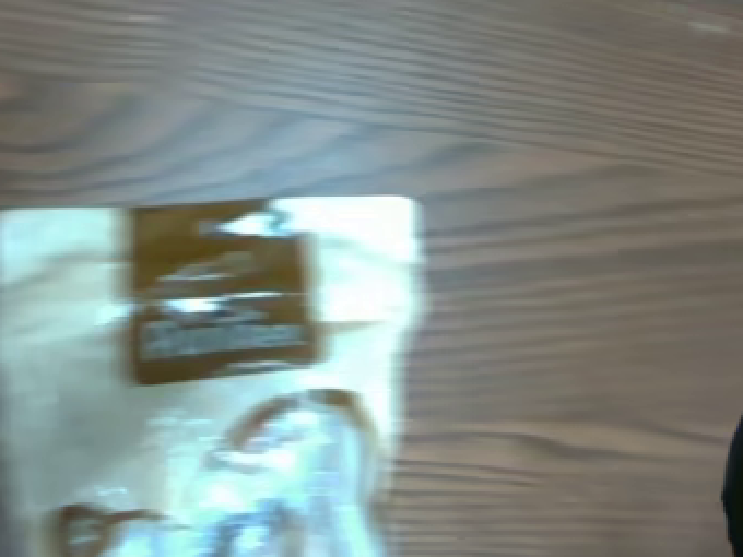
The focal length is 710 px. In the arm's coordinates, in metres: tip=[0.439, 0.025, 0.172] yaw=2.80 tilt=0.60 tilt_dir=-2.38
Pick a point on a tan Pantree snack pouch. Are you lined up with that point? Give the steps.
Tan Pantree snack pouch: pixel (195, 330)
Where the gripper would land if lowered vertically: (202, 324)
Gap right in the picture ≈ -0.002 m
Gap up in the picture ≈ -0.002 m
Picture right, in the arm's axes = (cos(yaw), sin(yaw)) = (cos(2.80), sin(2.80)) = (-0.942, 0.335)
Picture up, in the arm's axes = (-sin(yaw), cos(yaw)) = (-0.335, -0.942)
Move = gap right * picture right + gap up * picture up = -0.002 * (-0.942, 0.335) + (-0.002) * (-0.335, -0.942) = (0.003, 0.001) m
Target = tip + move = (0.439, 0.025) + (0.003, 0.001) = (0.442, 0.026) m
Distance to move = sqrt(0.003^2 + 0.001^2) = 0.003 m
Lined up (within 0.02 m)? 0.003 < 0.02, so yes
